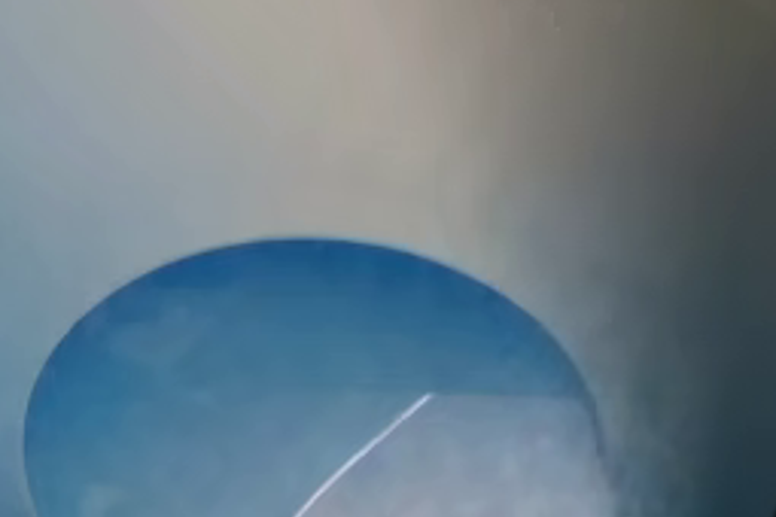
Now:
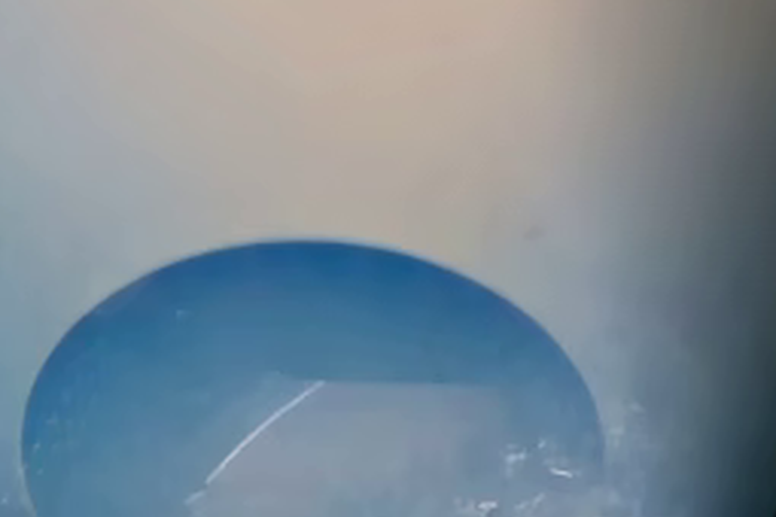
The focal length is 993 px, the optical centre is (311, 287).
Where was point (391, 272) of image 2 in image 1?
moved
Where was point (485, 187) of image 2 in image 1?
moved
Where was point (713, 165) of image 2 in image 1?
moved
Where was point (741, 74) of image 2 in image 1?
moved
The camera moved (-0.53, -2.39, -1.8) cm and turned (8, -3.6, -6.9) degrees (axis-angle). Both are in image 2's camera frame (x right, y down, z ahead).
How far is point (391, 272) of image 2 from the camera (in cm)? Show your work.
Same point in image 1: it moved, so can't triangulate
Depth by eye ~ 7.3 cm
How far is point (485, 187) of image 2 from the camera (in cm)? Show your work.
Same point in image 1: it moved, so can't triangulate
Depth by eye ~ 7.0 cm
